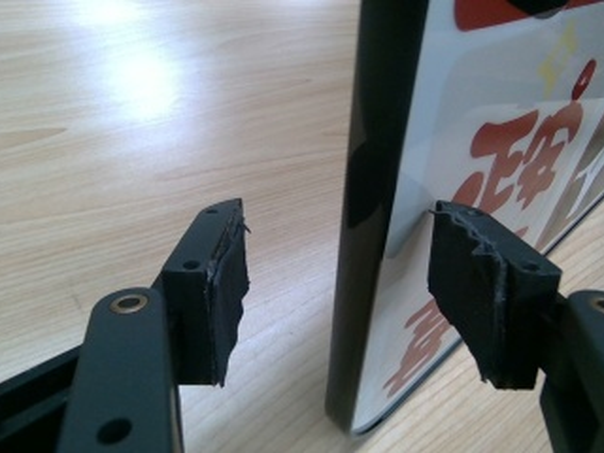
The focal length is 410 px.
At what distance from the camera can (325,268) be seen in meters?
0.21

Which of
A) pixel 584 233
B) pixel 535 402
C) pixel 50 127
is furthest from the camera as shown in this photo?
pixel 584 233

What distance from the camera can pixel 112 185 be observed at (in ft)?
0.71

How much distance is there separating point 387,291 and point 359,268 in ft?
0.04

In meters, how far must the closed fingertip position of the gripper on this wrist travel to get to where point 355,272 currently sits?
0.02

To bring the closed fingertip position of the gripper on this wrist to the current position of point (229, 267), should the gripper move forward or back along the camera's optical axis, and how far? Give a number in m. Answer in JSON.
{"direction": "back", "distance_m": 0.027}

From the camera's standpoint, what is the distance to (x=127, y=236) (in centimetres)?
20.0

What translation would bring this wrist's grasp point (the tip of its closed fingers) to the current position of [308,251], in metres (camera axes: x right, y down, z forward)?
(-0.006, 0.007, 0.106)

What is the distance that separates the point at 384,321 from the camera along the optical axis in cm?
11.2

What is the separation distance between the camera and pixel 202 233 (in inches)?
3.53

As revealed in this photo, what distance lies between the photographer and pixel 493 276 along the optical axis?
77 mm

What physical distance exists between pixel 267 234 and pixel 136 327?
155 millimetres

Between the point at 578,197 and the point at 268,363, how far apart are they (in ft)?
0.67

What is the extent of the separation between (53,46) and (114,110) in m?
0.08

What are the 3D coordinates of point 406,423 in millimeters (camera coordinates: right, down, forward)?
(45, 85, 176)

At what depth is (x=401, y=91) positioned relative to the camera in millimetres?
73

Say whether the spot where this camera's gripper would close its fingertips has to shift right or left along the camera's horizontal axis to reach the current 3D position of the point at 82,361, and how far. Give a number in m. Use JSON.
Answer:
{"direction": "left", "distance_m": 0.041}

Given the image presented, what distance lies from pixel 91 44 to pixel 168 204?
15.5 cm

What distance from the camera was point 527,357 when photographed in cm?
7.6

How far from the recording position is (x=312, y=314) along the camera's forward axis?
0.20 m

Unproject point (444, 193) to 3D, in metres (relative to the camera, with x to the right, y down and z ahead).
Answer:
(0.035, -0.008, 0.100)

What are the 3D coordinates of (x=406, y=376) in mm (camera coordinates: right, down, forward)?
(43, 62, 169)

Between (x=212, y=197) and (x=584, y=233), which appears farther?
(x=584, y=233)

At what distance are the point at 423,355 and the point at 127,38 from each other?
11.45 inches

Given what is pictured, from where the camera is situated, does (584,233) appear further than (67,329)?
Yes

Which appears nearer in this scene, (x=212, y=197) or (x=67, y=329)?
(x=67, y=329)

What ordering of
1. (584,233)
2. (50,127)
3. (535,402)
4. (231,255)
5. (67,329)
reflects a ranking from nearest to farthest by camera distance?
(231,255), (67,329), (535,402), (50,127), (584,233)
